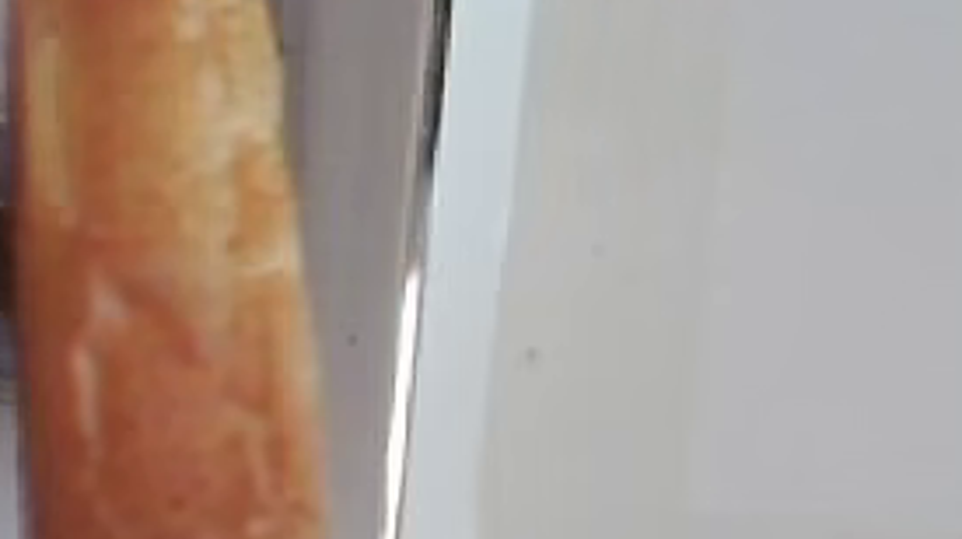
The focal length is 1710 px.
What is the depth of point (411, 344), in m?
0.202
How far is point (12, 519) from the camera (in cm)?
22.2
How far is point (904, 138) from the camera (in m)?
0.188
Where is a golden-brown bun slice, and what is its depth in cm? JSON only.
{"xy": [169, 428], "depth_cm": 10.6}
